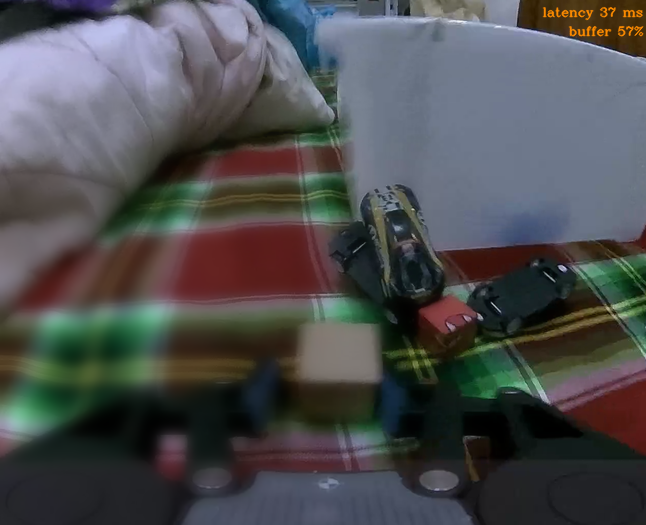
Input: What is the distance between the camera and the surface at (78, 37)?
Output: 24.5 cm
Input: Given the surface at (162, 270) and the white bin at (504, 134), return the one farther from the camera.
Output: the surface at (162, 270)
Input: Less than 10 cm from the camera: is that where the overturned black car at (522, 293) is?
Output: no
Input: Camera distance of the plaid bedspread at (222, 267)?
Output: 22.5 cm
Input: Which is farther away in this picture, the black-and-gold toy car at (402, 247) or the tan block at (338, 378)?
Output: the black-and-gold toy car
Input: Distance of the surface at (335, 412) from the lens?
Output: 13.8 cm
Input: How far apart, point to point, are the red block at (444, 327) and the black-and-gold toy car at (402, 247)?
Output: 4.1 cm
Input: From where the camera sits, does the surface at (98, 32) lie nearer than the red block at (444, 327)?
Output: no
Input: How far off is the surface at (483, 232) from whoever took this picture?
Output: 22.4 cm
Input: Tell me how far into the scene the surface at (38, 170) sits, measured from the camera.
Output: 20.5 cm
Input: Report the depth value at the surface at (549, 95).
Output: 16.1 cm
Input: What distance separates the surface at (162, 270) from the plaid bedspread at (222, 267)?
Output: 4.0 cm
